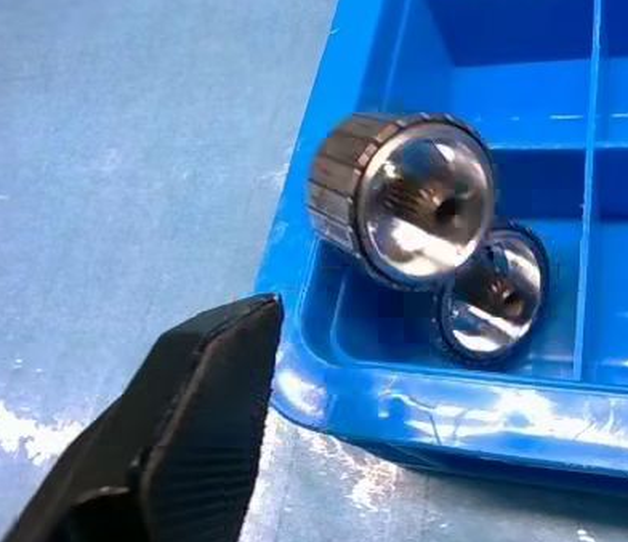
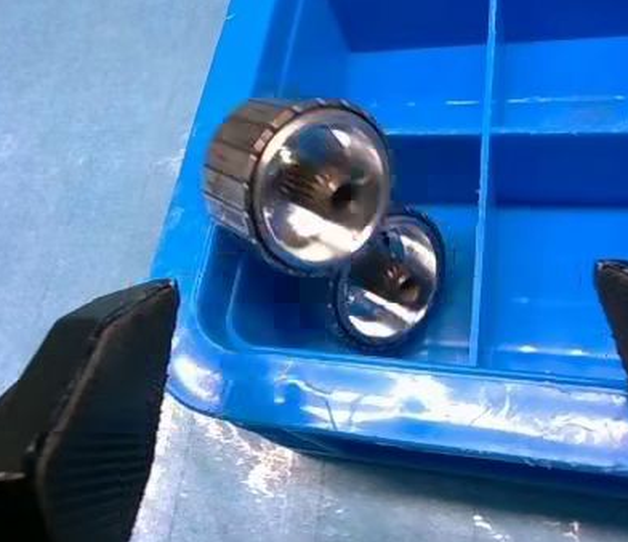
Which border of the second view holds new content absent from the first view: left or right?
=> right
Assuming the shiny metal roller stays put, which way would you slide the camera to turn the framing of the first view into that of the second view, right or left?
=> right
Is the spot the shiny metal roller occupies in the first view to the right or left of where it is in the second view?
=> right
